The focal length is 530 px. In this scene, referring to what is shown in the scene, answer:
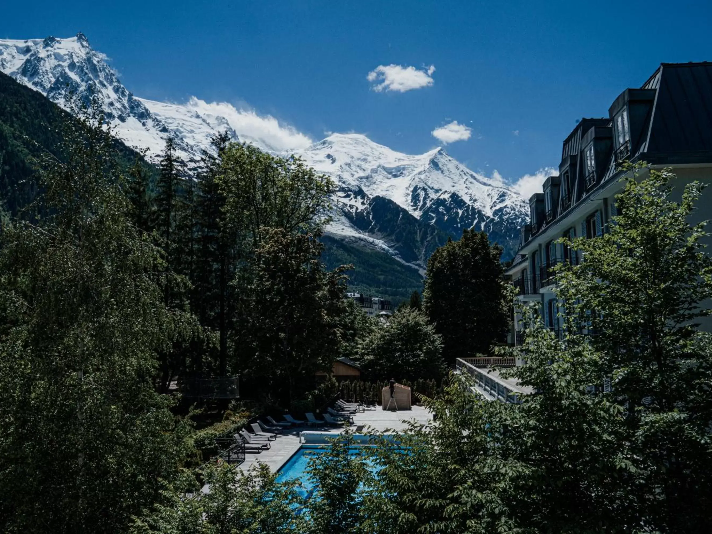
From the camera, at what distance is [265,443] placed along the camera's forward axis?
2650 centimetres

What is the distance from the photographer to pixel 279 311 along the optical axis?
32.8 metres

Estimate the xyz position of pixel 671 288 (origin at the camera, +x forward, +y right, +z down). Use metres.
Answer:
(8.69, 5.18, 0.36)

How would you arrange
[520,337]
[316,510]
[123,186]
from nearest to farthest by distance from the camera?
[316,510], [123,186], [520,337]

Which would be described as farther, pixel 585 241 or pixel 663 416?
pixel 585 241

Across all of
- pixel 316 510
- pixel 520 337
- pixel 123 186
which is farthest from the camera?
pixel 520 337

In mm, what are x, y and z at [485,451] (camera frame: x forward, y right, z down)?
(9267, 2260, 3237)

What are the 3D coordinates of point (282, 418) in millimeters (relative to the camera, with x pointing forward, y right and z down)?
(32873, -4583, 9428)

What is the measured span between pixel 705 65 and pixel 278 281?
2387 centimetres

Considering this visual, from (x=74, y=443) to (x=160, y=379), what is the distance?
25.8 metres

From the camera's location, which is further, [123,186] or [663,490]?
[123,186]

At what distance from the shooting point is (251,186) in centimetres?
3812

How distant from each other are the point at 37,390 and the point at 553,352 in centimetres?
944

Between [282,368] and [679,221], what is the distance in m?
27.2

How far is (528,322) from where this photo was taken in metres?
9.24

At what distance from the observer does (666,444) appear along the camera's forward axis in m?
7.93

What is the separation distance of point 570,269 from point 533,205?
820 inches

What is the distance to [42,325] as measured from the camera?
10591 millimetres

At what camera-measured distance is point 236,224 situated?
3884cm

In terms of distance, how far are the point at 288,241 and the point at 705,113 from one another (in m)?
22.8

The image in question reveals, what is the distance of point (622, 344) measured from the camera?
898 cm

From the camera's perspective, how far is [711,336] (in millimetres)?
9042

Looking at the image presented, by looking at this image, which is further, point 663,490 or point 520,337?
point 520,337
